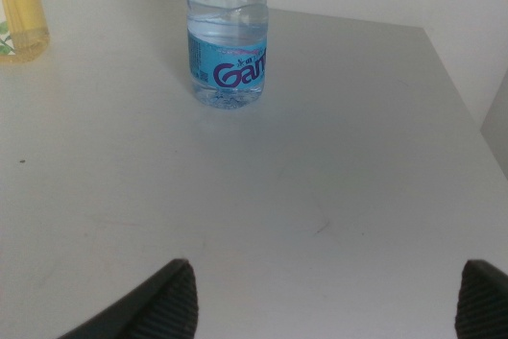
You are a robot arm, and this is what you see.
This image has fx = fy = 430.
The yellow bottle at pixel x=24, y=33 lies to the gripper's left.
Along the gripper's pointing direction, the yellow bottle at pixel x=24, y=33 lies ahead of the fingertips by 32 cm.
